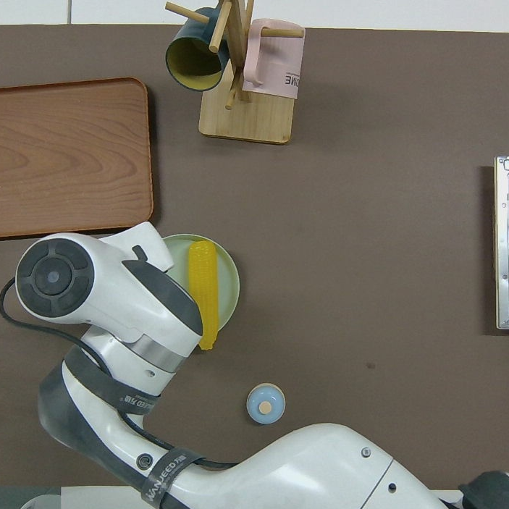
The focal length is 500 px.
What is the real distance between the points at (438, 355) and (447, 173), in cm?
31.6
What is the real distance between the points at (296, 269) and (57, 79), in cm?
53.6
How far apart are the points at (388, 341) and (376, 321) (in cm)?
3.8
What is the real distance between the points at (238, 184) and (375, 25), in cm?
37.6
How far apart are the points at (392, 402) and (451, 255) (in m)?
0.269
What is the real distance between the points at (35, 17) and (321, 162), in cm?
57.1
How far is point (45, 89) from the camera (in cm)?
87.2
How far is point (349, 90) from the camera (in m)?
0.880
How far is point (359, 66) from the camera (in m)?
0.883
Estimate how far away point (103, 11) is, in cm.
88.7
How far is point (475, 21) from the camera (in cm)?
88.9
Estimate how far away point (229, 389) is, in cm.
83.6
